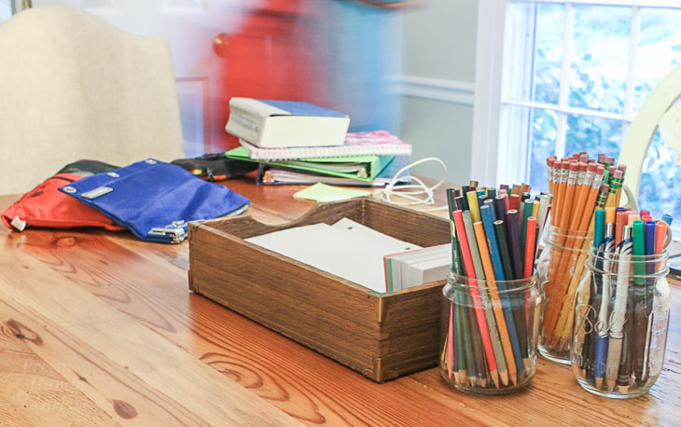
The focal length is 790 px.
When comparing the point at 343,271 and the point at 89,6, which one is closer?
the point at 343,271

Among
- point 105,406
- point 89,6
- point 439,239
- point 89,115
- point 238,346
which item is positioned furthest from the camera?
point 89,6

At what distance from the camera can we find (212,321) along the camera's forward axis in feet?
3.17

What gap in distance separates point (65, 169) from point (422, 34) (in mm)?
1959

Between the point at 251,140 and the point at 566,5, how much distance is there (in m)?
1.42

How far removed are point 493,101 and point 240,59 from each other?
963 millimetres

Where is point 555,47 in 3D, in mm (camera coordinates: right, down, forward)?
(754, -584, 2764)

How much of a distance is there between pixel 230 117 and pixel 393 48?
4.76ft

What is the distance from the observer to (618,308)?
73cm

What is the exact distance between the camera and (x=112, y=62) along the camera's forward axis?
203 centimetres

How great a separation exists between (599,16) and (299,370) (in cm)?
213

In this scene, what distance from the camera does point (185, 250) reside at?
128 cm

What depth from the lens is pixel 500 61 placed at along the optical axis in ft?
9.46

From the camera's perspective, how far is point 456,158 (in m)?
3.13

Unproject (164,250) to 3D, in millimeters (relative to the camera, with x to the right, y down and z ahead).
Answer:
(-285, 60, 1278)

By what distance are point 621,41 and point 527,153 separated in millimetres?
553

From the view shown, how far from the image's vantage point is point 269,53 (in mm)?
2941

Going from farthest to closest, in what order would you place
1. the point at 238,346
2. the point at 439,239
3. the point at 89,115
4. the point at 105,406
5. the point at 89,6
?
the point at 89,6
the point at 89,115
the point at 439,239
the point at 238,346
the point at 105,406

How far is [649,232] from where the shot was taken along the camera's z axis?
71cm

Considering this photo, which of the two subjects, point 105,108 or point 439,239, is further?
point 105,108

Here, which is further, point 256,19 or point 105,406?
point 256,19

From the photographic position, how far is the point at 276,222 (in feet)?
4.69

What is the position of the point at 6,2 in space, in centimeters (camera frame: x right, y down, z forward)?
(-114, -72, 270)
